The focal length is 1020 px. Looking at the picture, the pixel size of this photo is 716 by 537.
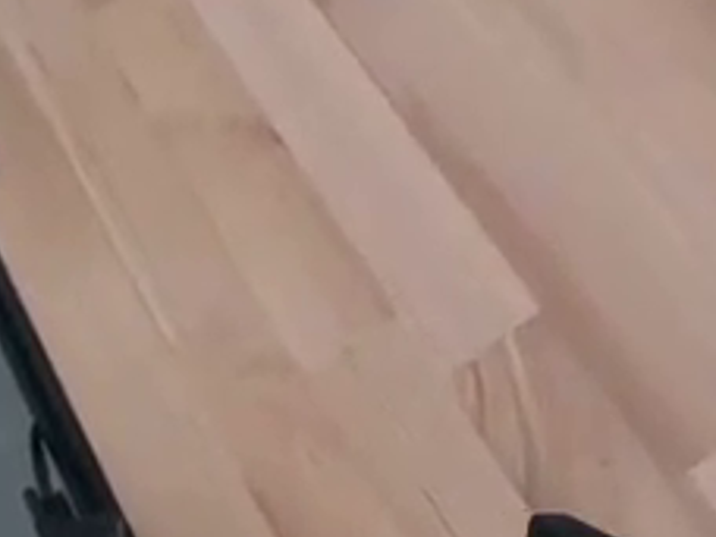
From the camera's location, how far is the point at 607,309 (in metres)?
0.391

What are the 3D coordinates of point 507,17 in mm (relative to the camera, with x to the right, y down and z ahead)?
(60, -102, 443)

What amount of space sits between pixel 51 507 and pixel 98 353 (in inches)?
3.16

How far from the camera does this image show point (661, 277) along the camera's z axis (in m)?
0.387

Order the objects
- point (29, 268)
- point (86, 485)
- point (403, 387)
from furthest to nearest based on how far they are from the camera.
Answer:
point (29, 268) > point (86, 485) > point (403, 387)

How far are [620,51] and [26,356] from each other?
0.975 feet

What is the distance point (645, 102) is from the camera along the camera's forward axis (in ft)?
1.348

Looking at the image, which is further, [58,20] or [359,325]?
[58,20]

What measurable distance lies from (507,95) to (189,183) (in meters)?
0.148

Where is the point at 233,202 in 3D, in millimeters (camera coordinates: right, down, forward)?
(-57, -29, 463)

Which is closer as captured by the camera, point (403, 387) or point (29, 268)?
point (403, 387)

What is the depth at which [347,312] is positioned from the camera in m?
0.427

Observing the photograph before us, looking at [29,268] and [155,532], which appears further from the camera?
[29,268]

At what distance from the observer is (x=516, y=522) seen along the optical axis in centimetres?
37.8

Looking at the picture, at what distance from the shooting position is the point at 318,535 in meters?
0.401

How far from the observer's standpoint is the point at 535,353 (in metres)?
0.394

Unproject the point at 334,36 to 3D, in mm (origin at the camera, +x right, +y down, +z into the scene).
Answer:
(-12, -103, 470)

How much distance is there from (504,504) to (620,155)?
0.460 ft

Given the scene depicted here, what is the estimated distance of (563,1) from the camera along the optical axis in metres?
0.436

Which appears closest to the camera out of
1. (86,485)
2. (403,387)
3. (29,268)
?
(403,387)

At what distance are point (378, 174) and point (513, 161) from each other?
57 millimetres

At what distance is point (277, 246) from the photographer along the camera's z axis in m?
0.448

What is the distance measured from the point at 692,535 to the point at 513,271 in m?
0.118
